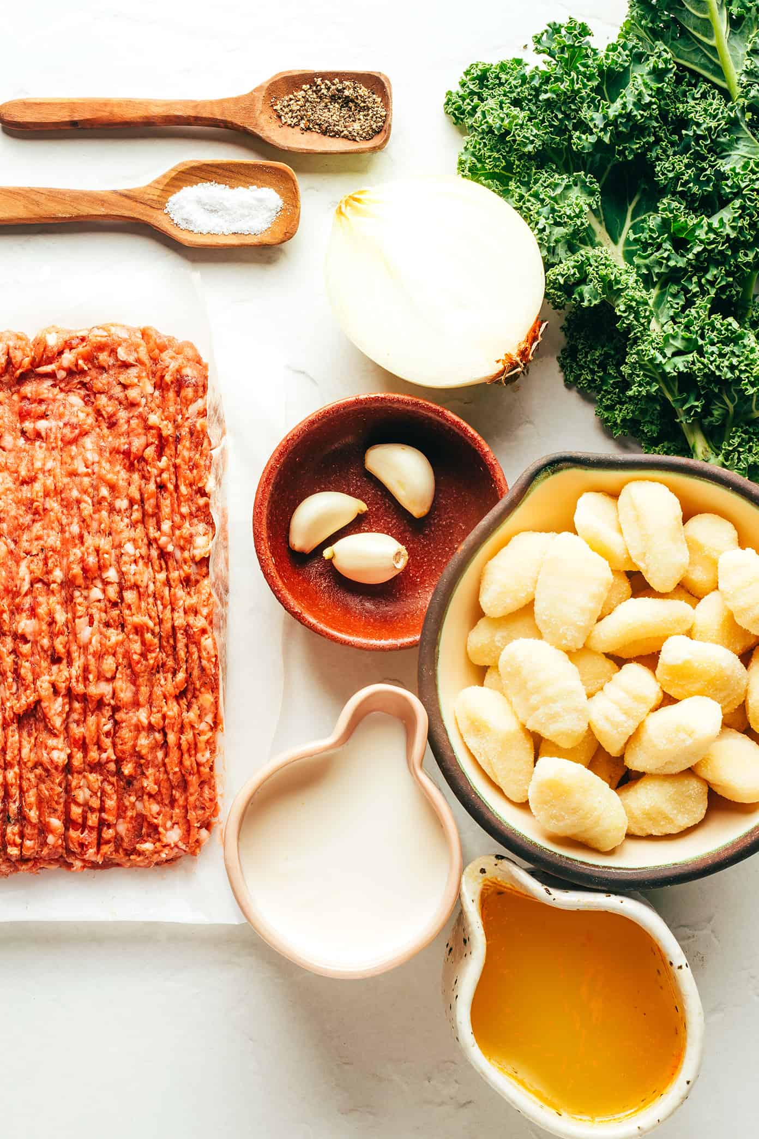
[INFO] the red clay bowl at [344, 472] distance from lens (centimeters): 48.3
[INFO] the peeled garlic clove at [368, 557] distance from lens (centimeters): 46.4
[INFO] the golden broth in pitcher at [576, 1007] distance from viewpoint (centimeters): 43.1
